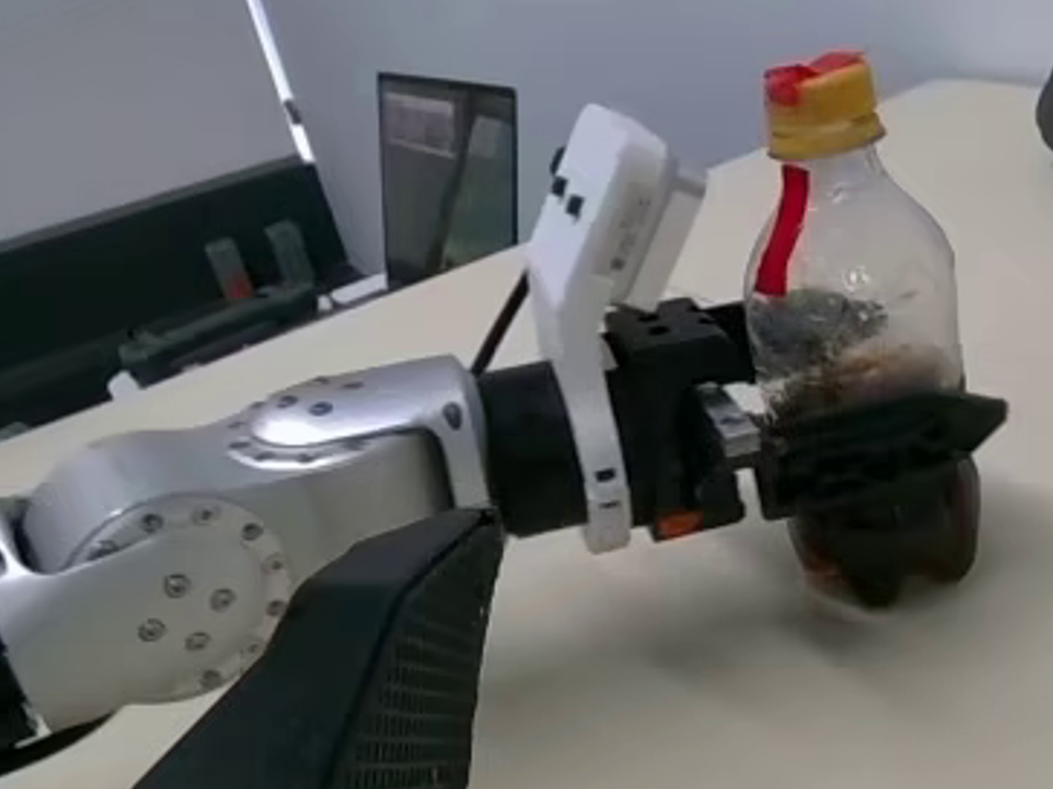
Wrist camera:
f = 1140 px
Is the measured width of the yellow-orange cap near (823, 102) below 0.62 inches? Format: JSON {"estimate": false}
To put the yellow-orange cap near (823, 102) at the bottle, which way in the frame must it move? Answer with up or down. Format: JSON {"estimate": "down"}
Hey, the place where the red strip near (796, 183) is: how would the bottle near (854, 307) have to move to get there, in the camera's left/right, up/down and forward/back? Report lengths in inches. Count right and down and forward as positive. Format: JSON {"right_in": -0.6, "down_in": -1.3, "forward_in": 0.0}
